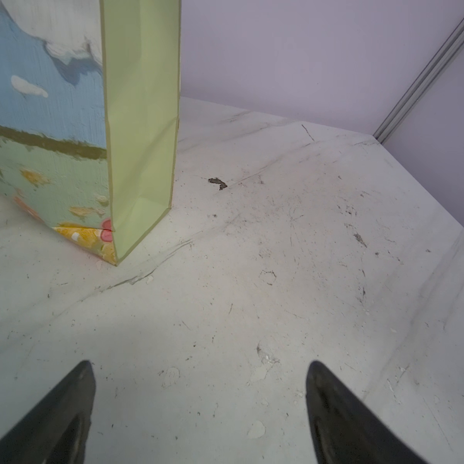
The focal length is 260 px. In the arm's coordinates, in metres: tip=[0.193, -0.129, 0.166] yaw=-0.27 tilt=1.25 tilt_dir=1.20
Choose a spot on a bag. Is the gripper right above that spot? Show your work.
Bag: pixel (46, 82)
Going straight down, the gripper lands at: (144, 444)
Offset right in the picture ≈ -0.098 m
Offset up in the picture ≈ 0.134 m
Picture right, in the arm's axes = (cos(yaw), sin(yaw)) = (cos(-0.27), sin(-0.27)) = (0.964, -0.267)
Picture up, in the arm's axes = (-sin(yaw), cos(yaw)) = (0.267, 0.964)
Move = offset right * picture right + offset up * picture up = -0.098 * (0.964, -0.267) + 0.134 * (0.267, 0.964) = (-0.059, 0.155) m
Target = tip + move = (0.193, -0.129) + (-0.059, 0.155) = (0.134, 0.026) m
Distance to move = sqrt((-0.059)^2 + 0.155^2) = 0.166 m
Lined up (within 0.02 m)? 0.166 >= 0.02, so no
